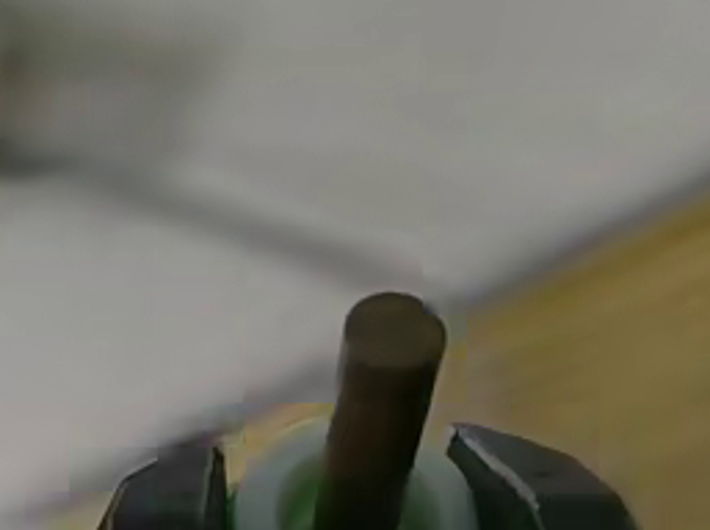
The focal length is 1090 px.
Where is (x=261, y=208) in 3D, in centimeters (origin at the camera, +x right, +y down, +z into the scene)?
(-2.6, -1.5, 29.1)

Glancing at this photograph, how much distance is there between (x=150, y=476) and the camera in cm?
8.4

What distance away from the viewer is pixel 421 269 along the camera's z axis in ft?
1.07

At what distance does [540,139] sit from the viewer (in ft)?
0.89

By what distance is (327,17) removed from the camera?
22.7 centimetres

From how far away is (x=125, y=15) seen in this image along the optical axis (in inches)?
8.68

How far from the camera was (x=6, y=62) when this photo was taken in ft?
0.75

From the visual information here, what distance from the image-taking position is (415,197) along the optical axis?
29.1cm

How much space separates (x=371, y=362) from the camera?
0.07 m

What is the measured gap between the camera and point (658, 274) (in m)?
0.26

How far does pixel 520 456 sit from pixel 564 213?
22.2cm

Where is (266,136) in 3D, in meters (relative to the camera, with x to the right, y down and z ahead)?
(-0.022, -0.031, 0.263)

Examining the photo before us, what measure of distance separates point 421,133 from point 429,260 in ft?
0.21

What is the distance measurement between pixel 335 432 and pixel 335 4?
158 mm

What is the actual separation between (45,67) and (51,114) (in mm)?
17

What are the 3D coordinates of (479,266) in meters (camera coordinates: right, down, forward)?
(0.036, 0.001, 0.328)
